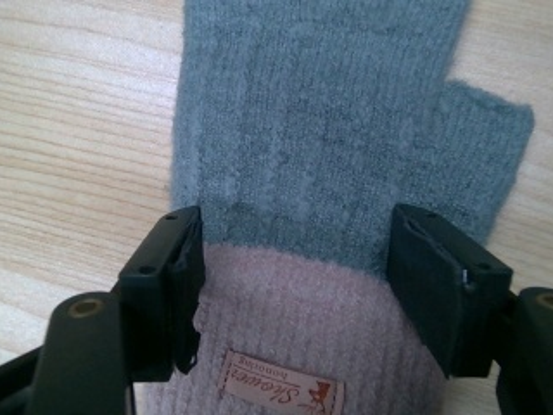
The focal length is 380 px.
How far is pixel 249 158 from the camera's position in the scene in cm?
10.0

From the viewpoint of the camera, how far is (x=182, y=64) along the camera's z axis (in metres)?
0.127

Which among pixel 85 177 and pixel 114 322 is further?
pixel 85 177

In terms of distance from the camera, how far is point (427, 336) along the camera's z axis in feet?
0.259

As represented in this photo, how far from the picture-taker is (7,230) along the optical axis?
0.126 metres

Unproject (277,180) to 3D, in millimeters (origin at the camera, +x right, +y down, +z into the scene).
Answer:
(0, -7, 98)

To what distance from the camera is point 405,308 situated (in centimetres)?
8.7

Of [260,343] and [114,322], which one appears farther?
[260,343]

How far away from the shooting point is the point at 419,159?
0.109 meters

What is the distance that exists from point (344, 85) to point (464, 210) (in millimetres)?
49

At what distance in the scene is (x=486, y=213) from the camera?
11.4cm

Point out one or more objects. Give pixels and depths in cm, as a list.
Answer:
- small sewn label (282, 393): 8.7 cm

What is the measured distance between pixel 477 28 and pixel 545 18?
0.021 meters

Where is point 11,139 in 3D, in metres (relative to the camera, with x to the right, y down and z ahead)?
(-0.095, -0.024, 0.130)

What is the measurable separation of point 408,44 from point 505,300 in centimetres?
8.6

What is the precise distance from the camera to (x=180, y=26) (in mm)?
130

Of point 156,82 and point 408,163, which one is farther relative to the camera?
point 156,82

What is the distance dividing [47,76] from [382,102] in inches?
4.58
